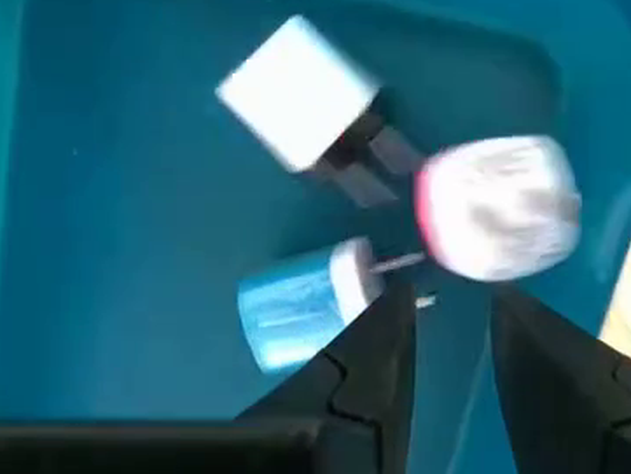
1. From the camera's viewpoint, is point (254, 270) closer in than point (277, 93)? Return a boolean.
false
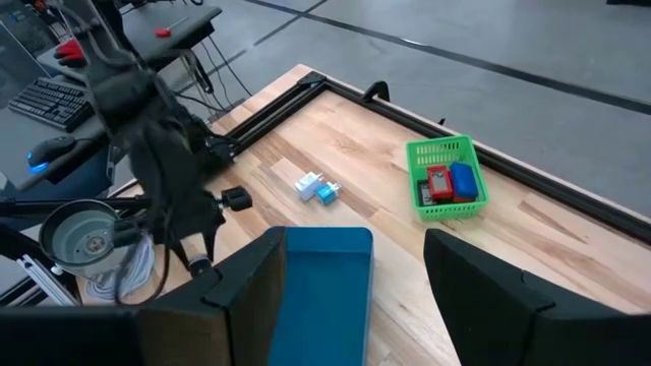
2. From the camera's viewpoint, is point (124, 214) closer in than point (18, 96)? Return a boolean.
true
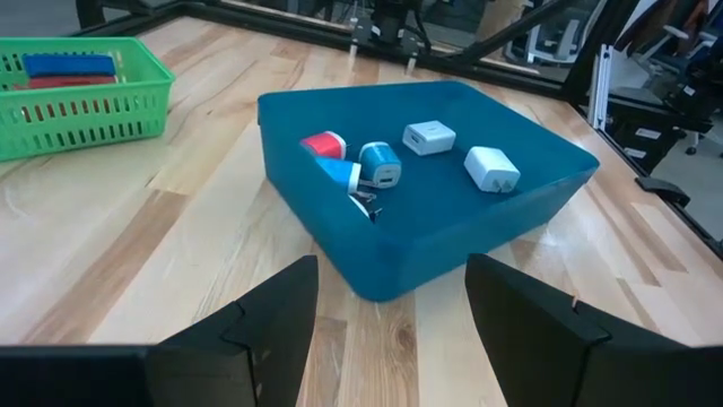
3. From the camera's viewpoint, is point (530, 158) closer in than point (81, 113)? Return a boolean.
false
